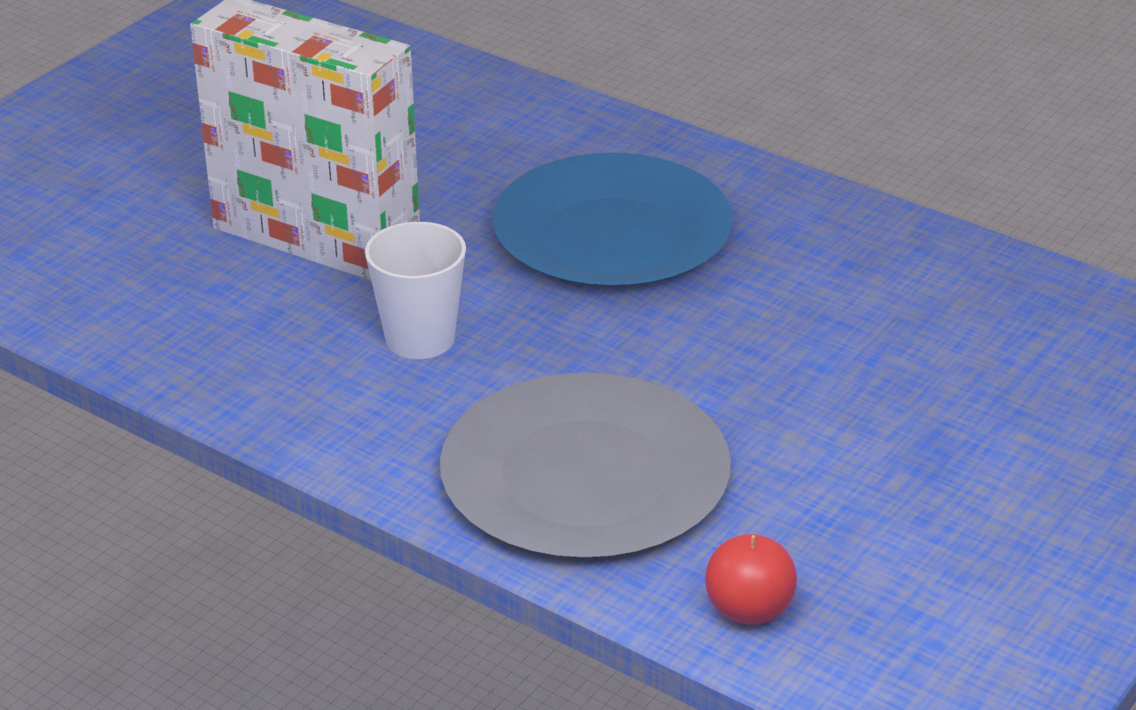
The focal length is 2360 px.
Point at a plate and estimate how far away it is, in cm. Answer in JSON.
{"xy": [585, 464], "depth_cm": 179.2}
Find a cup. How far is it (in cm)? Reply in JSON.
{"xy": [417, 286], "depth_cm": 185.2}
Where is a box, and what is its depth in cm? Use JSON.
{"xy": [304, 131], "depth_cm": 194.1}
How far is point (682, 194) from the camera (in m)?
2.077
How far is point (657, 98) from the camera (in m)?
3.867
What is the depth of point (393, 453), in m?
1.810
